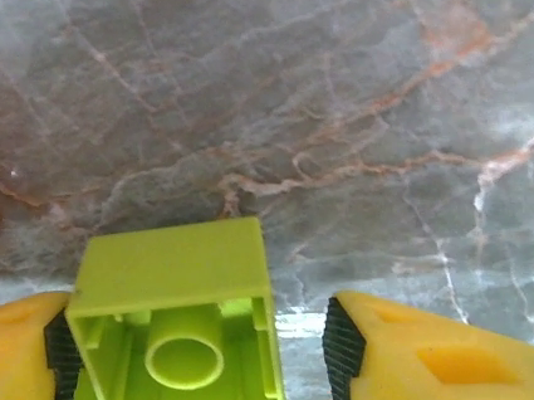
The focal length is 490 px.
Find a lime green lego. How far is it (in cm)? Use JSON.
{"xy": [168, 313], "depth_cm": 8.1}
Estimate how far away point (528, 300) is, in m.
0.104
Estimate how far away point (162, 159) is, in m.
0.089
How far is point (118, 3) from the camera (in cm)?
7.7
